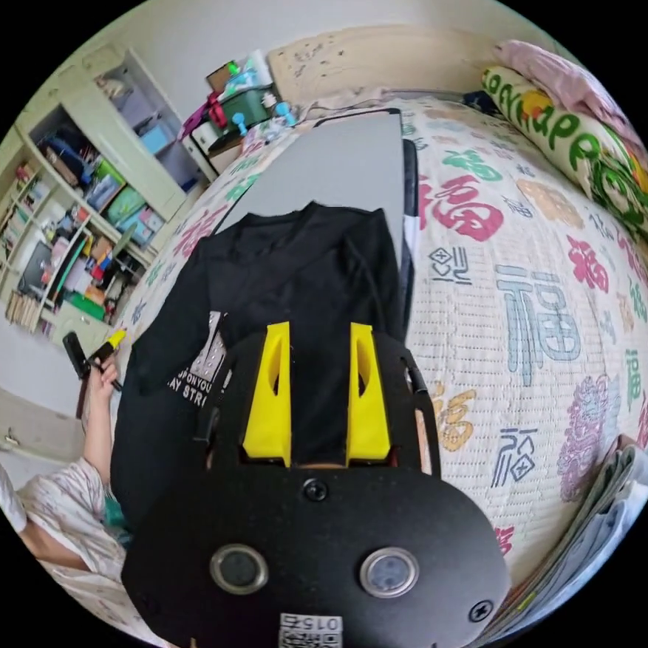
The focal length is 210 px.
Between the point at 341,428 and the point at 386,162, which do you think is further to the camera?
the point at 386,162

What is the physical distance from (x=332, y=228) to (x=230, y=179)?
1.157m

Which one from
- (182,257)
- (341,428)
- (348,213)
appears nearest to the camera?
(341,428)

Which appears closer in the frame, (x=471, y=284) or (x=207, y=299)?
(x=471, y=284)

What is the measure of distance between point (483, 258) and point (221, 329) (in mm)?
607

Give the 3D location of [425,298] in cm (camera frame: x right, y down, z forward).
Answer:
(19.4, -4.9, 37.2)

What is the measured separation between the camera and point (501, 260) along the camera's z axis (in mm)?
356

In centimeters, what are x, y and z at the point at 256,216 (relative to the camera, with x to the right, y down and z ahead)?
(-22.6, -36.2, 63.1)

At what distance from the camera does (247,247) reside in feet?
1.889

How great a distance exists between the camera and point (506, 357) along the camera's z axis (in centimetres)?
28.3

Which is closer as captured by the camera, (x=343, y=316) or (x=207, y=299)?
(x=343, y=316)

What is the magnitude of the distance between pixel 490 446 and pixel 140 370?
0.895 meters

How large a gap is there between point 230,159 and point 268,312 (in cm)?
262.3

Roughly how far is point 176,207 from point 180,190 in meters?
0.345

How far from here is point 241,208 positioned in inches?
29.88

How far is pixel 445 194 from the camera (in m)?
0.483

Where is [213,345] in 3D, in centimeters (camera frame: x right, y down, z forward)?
(-26.7, 5.0, 46.2)

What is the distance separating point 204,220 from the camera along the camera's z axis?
35.98 inches

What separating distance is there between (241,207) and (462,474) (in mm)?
1069

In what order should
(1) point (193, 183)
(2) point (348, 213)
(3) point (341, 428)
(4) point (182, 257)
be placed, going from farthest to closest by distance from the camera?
(1) point (193, 183), (4) point (182, 257), (2) point (348, 213), (3) point (341, 428)

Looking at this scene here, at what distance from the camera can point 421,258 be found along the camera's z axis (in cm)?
41.1

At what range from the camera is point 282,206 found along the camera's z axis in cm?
64.6

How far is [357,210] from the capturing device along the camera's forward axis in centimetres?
49.0
